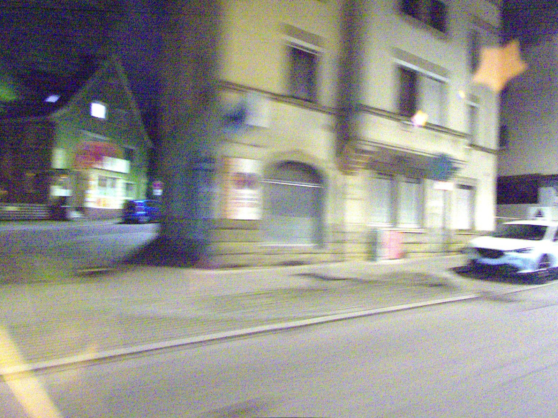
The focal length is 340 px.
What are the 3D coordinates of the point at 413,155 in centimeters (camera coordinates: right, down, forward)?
(457, -173, 1150)

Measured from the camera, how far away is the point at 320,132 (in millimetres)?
10068

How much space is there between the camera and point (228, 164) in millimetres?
8662

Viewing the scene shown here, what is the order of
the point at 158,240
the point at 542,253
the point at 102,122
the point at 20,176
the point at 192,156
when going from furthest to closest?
the point at 102,122 > the point at 20,176 > the point at 158,240 > the point at 192,156 > the point at 542,253

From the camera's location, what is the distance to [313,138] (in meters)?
9.89

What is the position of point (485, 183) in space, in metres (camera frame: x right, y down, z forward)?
(8.71, -1.02, 14.14)

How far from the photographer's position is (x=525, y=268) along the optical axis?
8092 mm

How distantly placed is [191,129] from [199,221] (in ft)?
9.63

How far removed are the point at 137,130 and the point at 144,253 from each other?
24.4m

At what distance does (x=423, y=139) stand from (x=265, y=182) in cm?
545

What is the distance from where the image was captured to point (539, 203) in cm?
1684

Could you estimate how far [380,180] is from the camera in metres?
11.5

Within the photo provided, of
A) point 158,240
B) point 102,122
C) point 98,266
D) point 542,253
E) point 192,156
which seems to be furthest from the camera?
point 102,122

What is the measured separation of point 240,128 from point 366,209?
5076 mm

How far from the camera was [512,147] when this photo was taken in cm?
1819

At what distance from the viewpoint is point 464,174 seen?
13.3 m

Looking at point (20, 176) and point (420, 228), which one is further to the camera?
point (20, 176)

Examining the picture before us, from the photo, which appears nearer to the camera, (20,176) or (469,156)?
(469,156)

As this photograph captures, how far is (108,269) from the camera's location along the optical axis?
26.0 ft

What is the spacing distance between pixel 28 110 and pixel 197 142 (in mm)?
21708

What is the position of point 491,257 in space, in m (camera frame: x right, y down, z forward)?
(5.41, 1.18, 8.49)

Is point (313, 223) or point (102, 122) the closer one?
point (313, 223)

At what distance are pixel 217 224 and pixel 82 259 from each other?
3.58 metres
